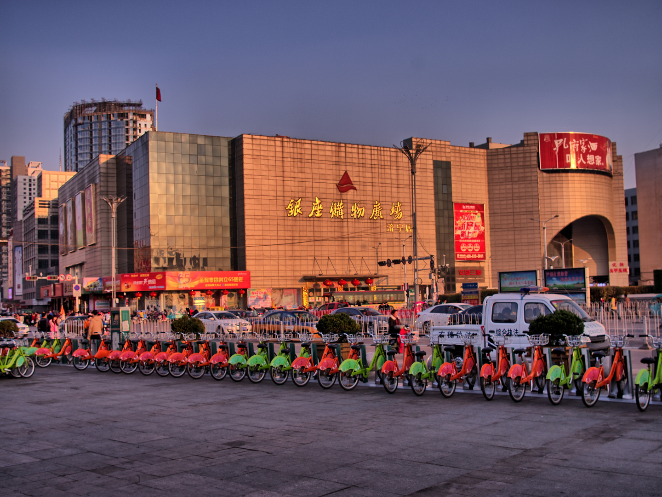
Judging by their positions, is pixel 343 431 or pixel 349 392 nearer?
pixel 343 431

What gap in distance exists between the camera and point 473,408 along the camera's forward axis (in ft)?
36.9

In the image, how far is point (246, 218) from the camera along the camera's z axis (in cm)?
7160

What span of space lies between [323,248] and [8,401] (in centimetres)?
6211

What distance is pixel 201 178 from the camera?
235 ft

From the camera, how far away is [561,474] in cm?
693

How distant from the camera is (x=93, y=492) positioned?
269 inches

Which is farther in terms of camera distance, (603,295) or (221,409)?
(603,295)

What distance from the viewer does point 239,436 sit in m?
9.51

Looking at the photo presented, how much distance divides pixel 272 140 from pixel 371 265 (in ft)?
63.7

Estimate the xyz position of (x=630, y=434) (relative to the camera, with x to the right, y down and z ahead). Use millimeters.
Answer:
(4170, 2589, 8758)

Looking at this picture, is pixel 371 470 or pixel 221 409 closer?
pixel 371 470

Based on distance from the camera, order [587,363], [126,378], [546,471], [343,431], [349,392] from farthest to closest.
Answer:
[126,378] → [349,392] → [587,363] → [343,431] → [546,471]

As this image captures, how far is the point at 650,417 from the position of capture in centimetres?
988

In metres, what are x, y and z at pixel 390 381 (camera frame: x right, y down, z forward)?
(1.25, 2.80, 13.28)

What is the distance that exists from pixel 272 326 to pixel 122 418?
18409 millimetres

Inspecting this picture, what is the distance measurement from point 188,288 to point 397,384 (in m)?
54.7

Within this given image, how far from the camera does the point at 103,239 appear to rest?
78.7 m

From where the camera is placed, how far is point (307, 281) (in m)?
74.3

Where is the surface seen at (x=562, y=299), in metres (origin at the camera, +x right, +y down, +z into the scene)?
(5.58, 1.23, 15.16)

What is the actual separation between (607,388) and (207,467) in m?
7.47

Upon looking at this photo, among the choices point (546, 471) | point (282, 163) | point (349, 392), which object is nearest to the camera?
point (546, 471)

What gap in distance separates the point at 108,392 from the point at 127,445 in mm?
6361
